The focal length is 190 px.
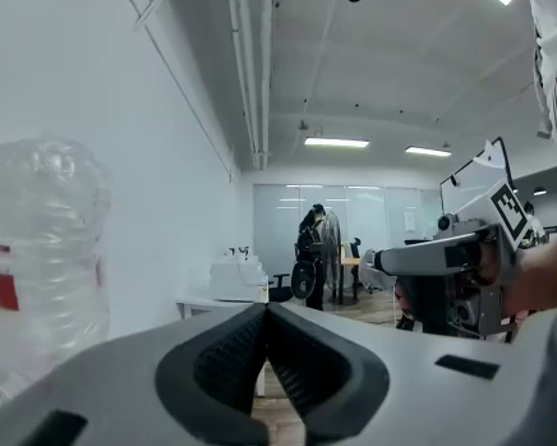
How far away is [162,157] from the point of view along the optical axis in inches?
38.44

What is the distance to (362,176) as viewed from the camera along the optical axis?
14.431 ft

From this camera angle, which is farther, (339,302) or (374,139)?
(374,139)

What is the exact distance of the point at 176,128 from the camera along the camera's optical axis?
1.109 metres

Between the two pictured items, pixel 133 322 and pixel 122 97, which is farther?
pixel 133 322

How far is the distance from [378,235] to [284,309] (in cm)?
474.4

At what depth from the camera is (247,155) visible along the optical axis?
417.4 centimetres

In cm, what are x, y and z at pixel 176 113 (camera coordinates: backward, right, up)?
(-108.0, -68.1, 74.1)

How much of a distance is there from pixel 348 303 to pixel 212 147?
3.285m

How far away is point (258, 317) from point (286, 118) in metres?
4.086

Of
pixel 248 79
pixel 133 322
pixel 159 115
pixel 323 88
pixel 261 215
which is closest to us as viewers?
pixel 133 322

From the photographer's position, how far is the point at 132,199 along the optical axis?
726mm

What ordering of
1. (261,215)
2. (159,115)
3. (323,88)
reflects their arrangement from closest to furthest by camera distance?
(159,115)
(323,88)
(261,215)

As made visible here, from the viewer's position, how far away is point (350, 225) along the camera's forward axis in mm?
4238

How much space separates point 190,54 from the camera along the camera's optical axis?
120.1 centimetres

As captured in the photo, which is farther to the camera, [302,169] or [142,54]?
[302,169]

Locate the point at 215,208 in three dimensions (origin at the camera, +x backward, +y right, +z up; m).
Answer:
(-2.207, -0.751, 0.164)

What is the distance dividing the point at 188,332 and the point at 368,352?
0.068 meters

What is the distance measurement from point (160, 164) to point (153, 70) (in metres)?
0.524

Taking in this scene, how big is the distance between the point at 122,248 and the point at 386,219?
15.935 ft

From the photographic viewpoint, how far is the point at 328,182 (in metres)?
4.342

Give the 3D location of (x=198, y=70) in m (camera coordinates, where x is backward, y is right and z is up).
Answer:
(-1.427, -0.743, 1.446)

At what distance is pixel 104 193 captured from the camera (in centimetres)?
27.8
